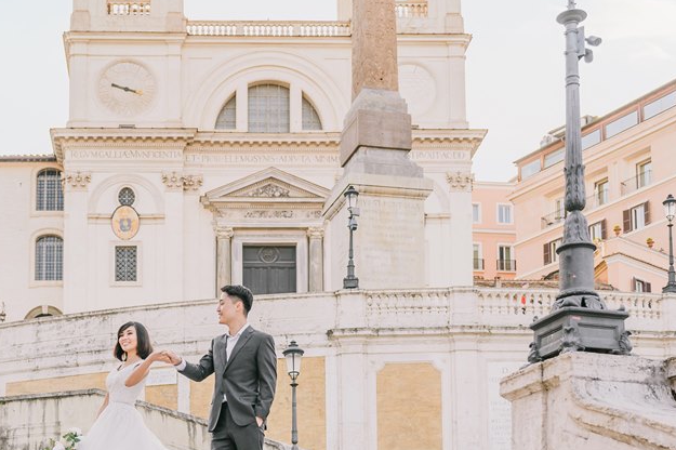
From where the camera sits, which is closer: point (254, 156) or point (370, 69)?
point (370, 69)

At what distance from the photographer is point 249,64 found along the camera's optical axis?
5285 cm

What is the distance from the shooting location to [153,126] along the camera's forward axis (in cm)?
5095

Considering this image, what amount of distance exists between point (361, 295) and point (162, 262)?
60.6 feet

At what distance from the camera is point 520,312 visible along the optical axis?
108 feet

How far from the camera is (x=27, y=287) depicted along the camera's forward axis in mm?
53891

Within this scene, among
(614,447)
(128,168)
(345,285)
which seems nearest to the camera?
(614,447)

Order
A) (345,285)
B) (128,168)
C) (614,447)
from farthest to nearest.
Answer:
(128,168), (345,285), (614,447)

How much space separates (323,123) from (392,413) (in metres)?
21.9

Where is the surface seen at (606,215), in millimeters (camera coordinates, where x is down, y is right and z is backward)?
(-398, 11224, -70606)

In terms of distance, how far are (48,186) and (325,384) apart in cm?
2540

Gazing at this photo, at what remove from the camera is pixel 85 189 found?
50259mm

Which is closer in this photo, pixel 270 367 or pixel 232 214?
pixel 270 367

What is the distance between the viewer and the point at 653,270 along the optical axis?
2436 inches

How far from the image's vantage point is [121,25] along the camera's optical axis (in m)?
52.5

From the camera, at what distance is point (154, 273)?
50.0 m

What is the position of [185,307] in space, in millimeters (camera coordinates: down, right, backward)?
(1683, -3096, -33636)

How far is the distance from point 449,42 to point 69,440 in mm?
31528

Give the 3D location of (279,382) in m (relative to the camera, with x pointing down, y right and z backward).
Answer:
(3.03, -1.13, -32.02)

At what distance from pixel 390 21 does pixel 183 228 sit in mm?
14183

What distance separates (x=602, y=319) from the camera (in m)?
9.69

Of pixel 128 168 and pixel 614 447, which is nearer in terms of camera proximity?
pixel 614 447

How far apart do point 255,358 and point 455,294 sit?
22.6 metres
